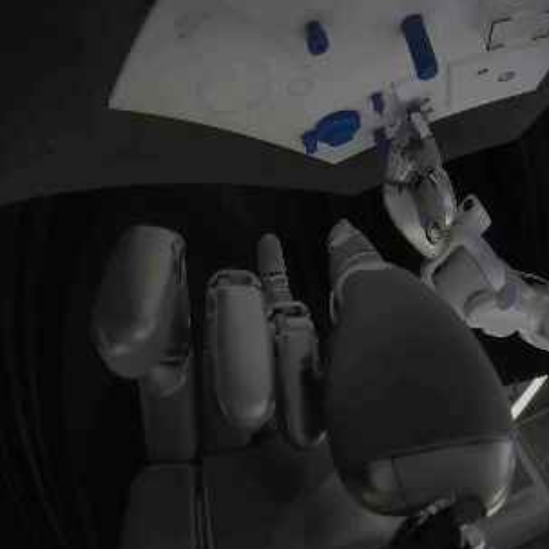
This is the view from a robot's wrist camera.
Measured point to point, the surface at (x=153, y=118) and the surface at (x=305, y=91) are 146 mm apart.
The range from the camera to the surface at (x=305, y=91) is 216 mm.
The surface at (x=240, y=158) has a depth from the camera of 339 mm.
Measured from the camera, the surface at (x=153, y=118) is 198 mm away.
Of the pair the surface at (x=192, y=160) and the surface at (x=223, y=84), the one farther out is the surface at (x=192, y=160).
